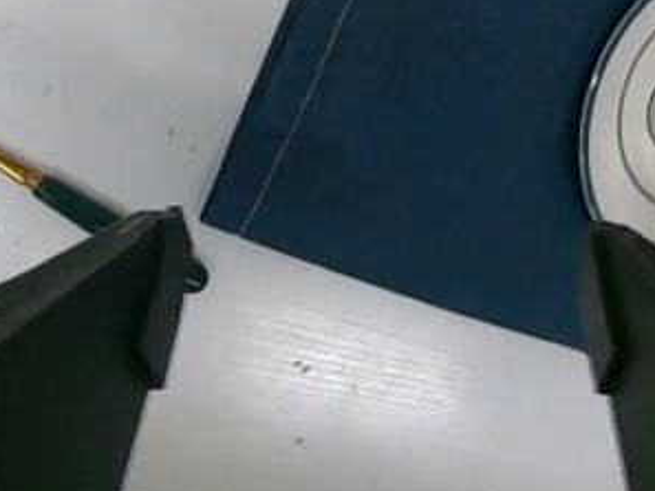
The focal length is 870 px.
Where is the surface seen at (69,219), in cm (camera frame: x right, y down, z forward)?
(-10.6, -1.2, 37.1)

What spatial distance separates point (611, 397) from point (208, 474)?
1.071ft

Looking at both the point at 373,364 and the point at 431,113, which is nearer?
the point at 431,113

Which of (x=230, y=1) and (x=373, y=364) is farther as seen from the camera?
(x=373, y=364)

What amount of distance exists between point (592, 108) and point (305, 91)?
0.140 m

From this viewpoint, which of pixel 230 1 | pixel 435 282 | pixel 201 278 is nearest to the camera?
pixel 230 1

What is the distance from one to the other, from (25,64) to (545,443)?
334mm

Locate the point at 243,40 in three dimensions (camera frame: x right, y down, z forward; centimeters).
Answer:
(-3.5, -8.7, 36.3)

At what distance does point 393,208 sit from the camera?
0.407m

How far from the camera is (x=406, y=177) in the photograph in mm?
403

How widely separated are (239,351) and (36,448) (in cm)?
30.9

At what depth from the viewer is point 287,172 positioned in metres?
0.386

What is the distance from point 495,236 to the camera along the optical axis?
0.428 meters

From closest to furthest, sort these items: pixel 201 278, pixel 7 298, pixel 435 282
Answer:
pixel 7 298, pixel 201 278, pixel 435 282

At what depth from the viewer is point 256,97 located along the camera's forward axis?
371mm

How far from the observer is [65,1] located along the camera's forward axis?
13.37 inches

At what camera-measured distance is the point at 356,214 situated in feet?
1.320

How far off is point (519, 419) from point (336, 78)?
0.220 meters

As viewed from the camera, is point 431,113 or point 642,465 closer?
point 642,465

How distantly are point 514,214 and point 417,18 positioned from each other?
0.113 meters

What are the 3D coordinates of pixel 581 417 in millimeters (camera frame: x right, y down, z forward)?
(143, 96, 490)

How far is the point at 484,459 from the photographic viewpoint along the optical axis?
0.481 m

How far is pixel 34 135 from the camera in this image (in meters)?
0.355
